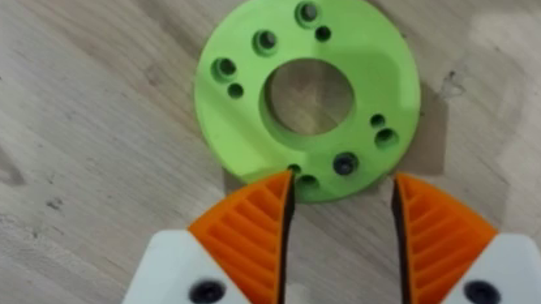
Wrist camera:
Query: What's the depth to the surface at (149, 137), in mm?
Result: 221
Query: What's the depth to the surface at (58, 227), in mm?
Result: 244
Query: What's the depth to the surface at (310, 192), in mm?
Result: 199
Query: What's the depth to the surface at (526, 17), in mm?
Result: 180
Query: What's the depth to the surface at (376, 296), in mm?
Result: 240
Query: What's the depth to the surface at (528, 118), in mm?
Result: 195
